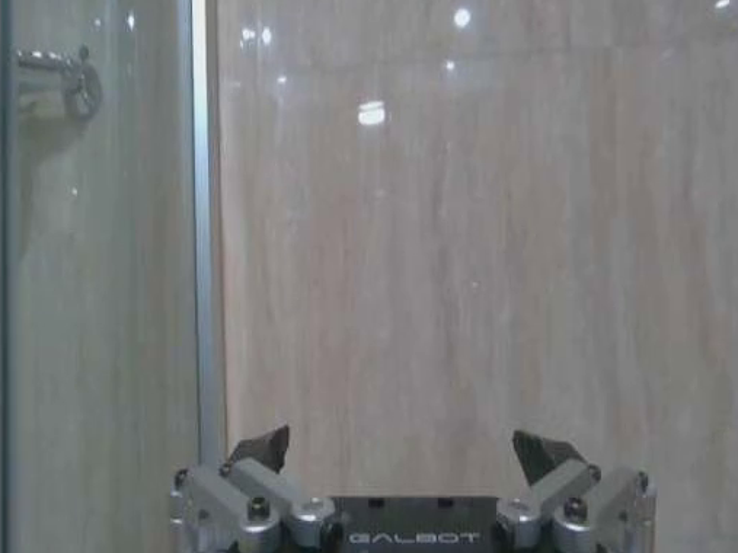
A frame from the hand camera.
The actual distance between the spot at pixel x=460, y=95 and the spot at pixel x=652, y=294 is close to 15.1 inches.
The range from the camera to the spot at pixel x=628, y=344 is 28.3 inches.
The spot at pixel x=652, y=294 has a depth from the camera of 28.5 inches.
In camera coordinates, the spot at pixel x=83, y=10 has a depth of 28.4 inches.
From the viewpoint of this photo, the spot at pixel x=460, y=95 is 31.1 inches away.
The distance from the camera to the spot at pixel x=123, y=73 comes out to 29.3 inches.
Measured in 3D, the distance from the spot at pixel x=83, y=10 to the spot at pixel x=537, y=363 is 30.9 inches.
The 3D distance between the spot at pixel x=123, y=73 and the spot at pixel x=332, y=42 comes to 12.9 inches.
